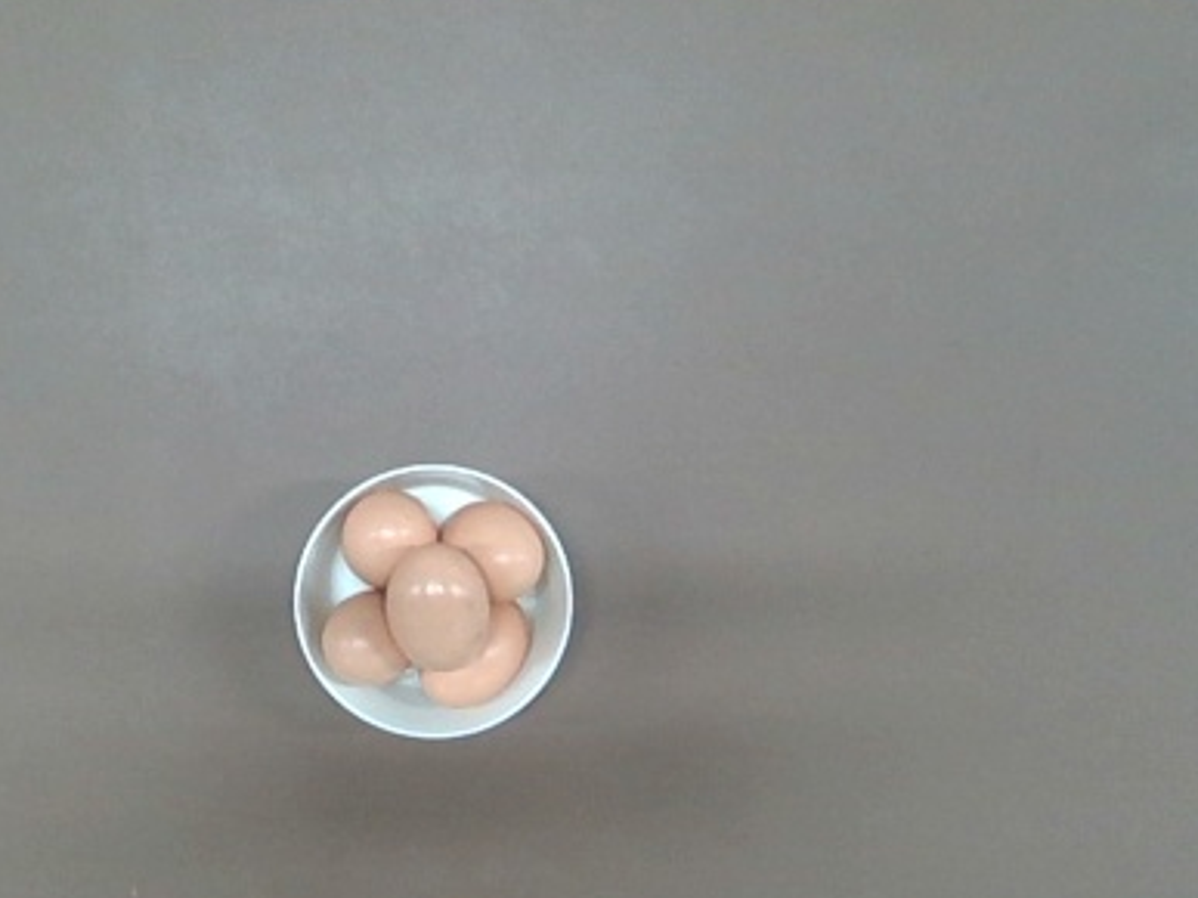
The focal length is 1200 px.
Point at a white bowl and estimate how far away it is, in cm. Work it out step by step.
Position in the image: (444, 487)
Edges: (295, 602), (571, 602)
Apparent span = 571 − 295 = 276 px
Actual span ≈ 11.9 cm
Distance from the camera = focal length × actual span ÷ apparent span = 1200 × 11.9 ÷ 276 = 51.7 cm
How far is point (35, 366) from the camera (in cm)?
54.4
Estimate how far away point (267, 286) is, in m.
0.539
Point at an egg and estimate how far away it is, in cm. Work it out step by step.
Position in the image: (438, 596)
Edges: (439, 546), (439, 670)
Apparent span = 670 − 546 = 124 px
Actual span ≈ 5.2 cm
Distance from the camera = focal length × actual span ÷ apparent span = 1200 × 5.2 ÷ 124 = 50.3 cm
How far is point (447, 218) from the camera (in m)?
0.535
